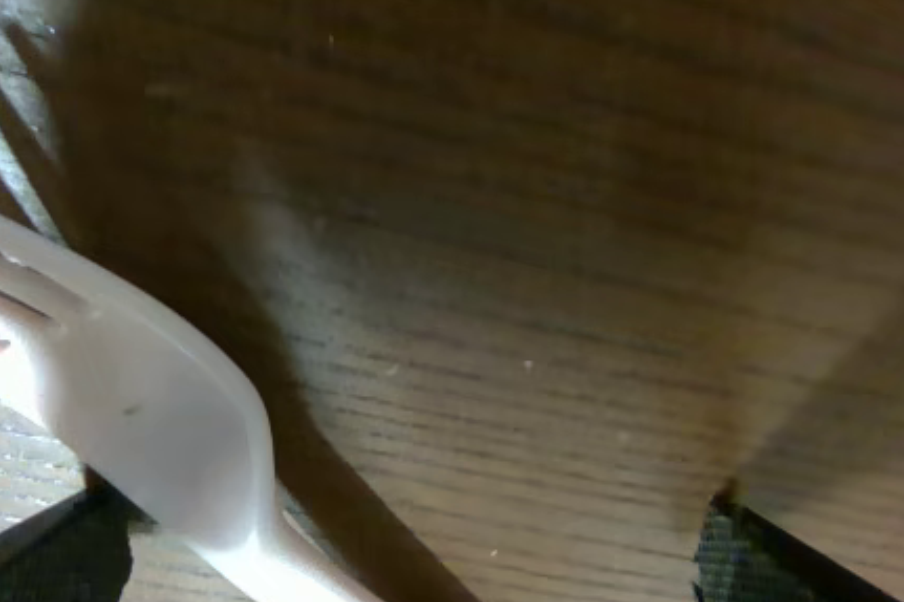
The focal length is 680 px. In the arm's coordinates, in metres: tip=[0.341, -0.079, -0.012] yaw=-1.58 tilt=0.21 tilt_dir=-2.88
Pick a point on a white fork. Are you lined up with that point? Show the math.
White fork: at (89, 357)
Spot straight below the gripper: (404, 527)
Error right in the image ≈ -0.036 m
Error up in the image ≈ 0.033 m
Image right, in the arm's axes = (cos(yaw), sin(yaw)) = (cos(-1.58), sin(-1.58)) = (-0.009, -1.000)
Image up, in the arm's axes = (-sin(yaw), cos(yaw)) = (1.000, -0.009)
Move = error right × image right + error up × image up = -0.036 × (-0.009, -1.000) + 0.033 × (1.000, -0.009) = (0.033, 0.036) m
New position = tip + move = (0.341, -0.079) + (0.033, 0.036) = (0.374, -0.043) m
Distance to move = √(0.033² + 0.036²) = 0.049 m
Lined up (within 0.02 m)? 0.049 ≥ 0.02, so no
